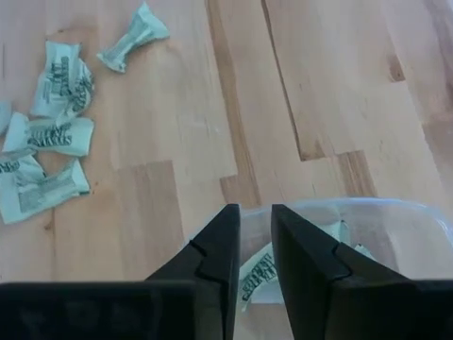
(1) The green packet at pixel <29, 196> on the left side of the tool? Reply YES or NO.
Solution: YES
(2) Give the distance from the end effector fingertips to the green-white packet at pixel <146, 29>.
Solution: Distance is 18.7 cm.
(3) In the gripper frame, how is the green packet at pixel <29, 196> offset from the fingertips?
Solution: Move 15.0 cm to the left, 3.7 cm down and 9.4 cm forward.
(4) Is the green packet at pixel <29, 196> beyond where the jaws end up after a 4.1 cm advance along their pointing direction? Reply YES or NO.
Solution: YES
